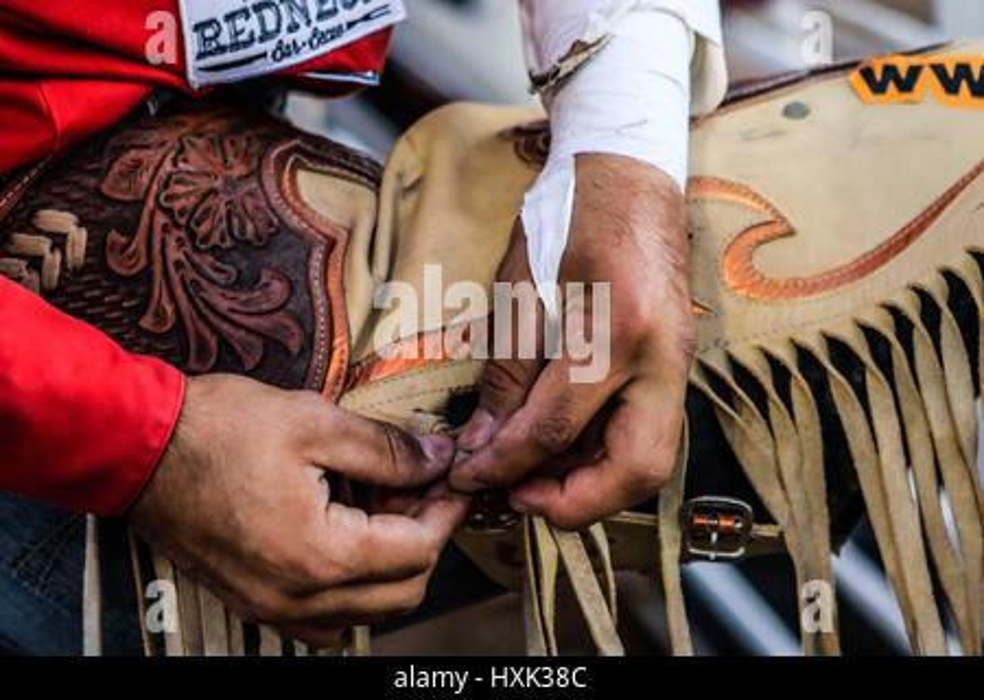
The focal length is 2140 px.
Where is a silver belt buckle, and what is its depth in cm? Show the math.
Position in the image: (716, 530)
Edge pixels: (683, 537), (753, 521)
Apparent size = √((753 - 683)² + (537 - 521)²) = 72 px
Actual size ≈ 3.2 cm
Depth = focal length × actual size / apparent size = 2140 × 3.2 / 72 = 95.1 cm
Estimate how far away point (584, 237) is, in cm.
91.9
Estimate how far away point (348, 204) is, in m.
1.01
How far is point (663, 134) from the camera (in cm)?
95.2
